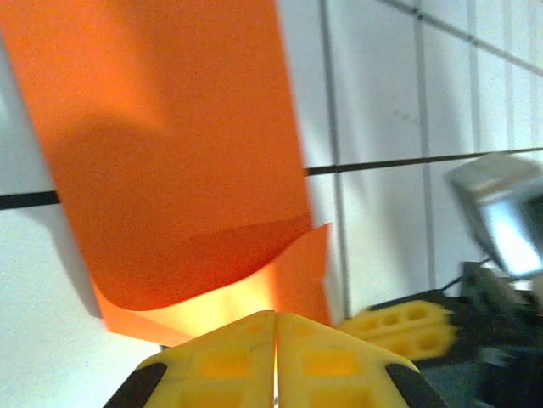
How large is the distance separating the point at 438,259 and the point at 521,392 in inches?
5.27

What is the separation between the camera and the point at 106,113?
10.3 centimetres

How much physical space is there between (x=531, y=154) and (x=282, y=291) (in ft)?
1.422

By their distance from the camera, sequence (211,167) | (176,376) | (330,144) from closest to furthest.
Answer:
1. (176,376)
2. (211,167)
3. (330,144)

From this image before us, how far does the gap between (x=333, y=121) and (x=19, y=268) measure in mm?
143

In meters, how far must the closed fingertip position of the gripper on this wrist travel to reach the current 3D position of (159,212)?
0.055

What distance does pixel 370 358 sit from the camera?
0.066 metres

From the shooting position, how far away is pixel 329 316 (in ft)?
0.561

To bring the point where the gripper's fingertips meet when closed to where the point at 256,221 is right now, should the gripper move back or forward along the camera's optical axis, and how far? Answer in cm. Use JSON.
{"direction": "forward", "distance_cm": 4.7}

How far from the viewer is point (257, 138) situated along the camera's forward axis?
141 millimetres

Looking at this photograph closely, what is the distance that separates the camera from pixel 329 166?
17.1cm

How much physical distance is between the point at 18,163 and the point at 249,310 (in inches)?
3.66

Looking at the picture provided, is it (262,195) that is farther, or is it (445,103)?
(445,103)

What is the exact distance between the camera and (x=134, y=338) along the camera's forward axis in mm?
110

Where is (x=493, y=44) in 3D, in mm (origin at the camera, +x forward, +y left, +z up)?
(326, -219, 158)

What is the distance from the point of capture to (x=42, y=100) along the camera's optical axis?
9.3 centimetres

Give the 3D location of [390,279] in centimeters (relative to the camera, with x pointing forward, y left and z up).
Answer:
(21.0, -7.6, -4.6)

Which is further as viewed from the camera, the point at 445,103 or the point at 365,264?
the point at 445,103

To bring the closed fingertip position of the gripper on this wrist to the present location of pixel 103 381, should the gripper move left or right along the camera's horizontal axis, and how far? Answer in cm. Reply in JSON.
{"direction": "left", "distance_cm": 5.4}

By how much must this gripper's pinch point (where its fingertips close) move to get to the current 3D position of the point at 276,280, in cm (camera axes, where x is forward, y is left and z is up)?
(5.1, -0.1, 0.2)

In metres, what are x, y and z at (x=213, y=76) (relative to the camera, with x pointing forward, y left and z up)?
(0.127, 0.022, 0.049)

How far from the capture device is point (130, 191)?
0.108 m

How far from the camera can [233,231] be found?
0.439 ft

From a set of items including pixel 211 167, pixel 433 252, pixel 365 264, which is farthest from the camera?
pixel 433 252

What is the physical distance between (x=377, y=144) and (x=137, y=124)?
140 millimetres

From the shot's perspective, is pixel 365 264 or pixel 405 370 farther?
pixel 365 264

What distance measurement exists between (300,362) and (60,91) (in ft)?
0.317
